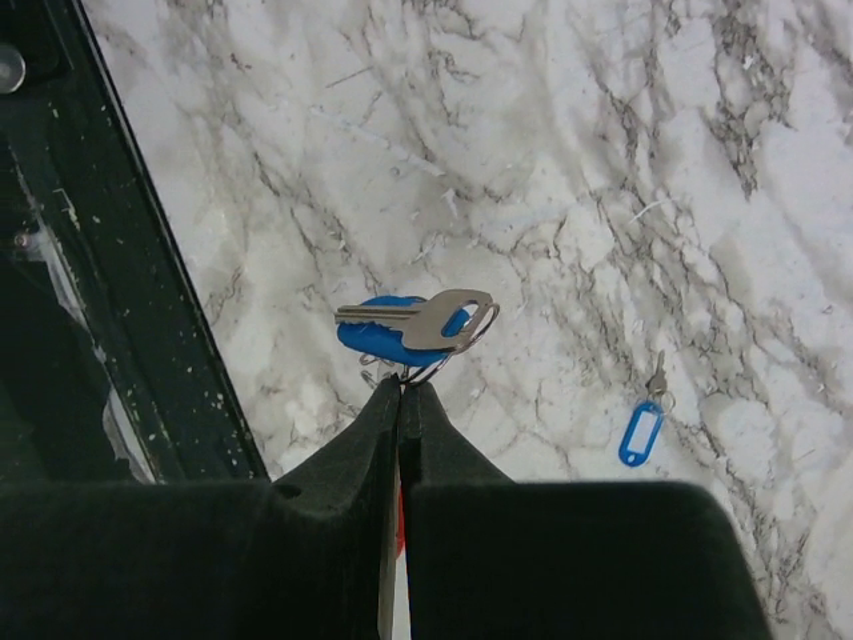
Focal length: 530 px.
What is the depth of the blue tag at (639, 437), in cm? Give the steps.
Physical size ≈ 4.9 cm
Endpoints: (628, 465), (654, 403)
Size in the image = √((654 − 628)² + (465 − 403)²) = 67 px
Distance from the camera = focal length × physical size / size in the image = 530 × 4.9 / 67 = 38.8 cm
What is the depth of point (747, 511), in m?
0.391
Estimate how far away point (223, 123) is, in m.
0.325
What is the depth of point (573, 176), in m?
0.349
